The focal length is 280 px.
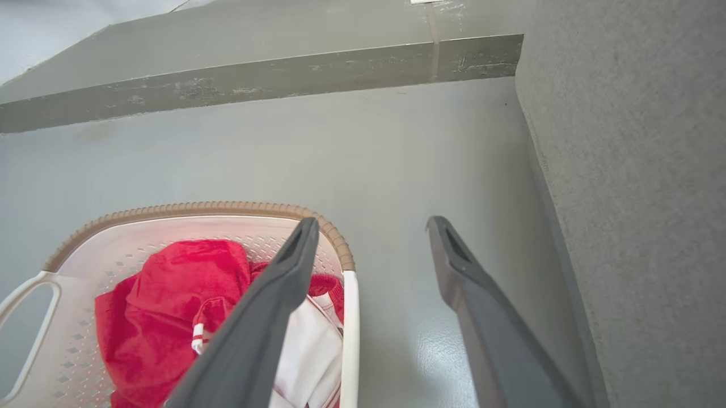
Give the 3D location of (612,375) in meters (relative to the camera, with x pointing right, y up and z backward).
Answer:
(0.168, -0.117, -0.179)

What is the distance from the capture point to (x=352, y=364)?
165mm

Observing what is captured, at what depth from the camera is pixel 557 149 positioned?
0.248 meters

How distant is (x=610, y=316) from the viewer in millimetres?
185

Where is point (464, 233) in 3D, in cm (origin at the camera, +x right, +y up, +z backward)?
(12.5, -3.7, -34.2)

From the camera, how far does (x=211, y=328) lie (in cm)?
23.0

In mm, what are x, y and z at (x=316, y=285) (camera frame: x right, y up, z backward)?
(-49, -87, -290)

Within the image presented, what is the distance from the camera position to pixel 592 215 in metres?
0.201

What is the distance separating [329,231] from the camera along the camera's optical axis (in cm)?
22.3

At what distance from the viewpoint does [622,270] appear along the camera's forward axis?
173mm

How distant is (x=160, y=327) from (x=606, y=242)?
0.375 metres

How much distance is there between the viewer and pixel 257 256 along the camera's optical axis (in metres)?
0.298

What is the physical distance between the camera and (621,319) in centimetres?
17.3
